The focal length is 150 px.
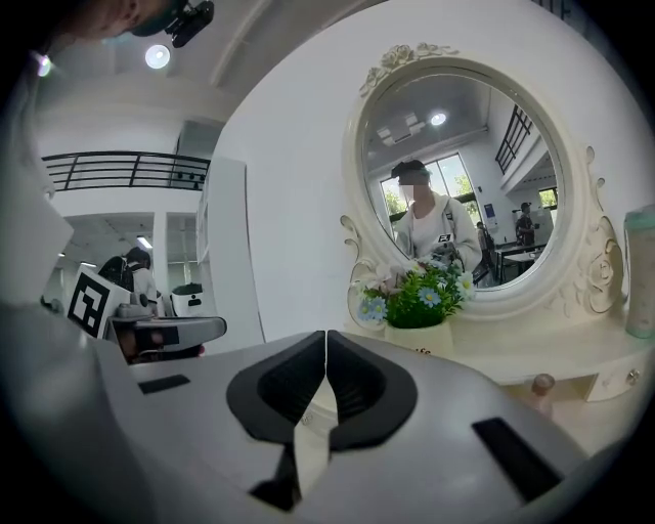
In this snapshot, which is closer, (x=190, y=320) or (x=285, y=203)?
(x=190, y=320)

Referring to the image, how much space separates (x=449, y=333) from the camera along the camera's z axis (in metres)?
0.20

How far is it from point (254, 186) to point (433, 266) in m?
0.99

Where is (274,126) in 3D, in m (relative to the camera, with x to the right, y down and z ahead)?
(-0.295, -0.726, 0.675)

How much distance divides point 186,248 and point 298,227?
335.4 cm

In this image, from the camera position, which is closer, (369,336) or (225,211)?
(369,336)

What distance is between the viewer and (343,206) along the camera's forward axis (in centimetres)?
42.2

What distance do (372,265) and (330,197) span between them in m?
0.25

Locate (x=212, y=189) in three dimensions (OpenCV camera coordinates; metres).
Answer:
(-0.726, -0.428, 0.790)

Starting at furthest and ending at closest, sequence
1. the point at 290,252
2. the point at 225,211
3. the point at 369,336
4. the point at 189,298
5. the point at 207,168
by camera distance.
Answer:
the point at 207,168
the point at 189,298
the point at 225,211
the point at 290,252
the point at 369,336

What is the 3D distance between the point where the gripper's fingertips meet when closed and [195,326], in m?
0.14

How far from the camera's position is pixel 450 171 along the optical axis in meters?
0.24

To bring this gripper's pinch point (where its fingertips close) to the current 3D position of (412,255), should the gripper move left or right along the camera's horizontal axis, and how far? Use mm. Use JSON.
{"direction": "right", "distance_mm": 181}

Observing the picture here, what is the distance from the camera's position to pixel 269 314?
2.606 ft

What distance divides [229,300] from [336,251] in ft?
2.38

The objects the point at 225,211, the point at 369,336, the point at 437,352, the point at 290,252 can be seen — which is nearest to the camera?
the point at 437,352

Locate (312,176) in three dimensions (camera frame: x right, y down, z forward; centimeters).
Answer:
(-5.4, -28.2, 49.7)

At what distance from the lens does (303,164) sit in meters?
0.53

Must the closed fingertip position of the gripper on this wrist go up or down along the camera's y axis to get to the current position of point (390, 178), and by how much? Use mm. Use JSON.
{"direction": "up", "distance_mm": 241}

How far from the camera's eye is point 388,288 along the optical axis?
25.0 cm

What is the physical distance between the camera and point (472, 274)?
168 mm

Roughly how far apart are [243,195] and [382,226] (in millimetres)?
993

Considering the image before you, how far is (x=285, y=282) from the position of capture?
659mm

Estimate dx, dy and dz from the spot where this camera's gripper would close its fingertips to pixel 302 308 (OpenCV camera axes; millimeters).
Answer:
(-95, 146, 481)

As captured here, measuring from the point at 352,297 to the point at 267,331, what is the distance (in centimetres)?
69.8

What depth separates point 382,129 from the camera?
1.050 ft

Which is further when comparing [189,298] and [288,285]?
[189,298]
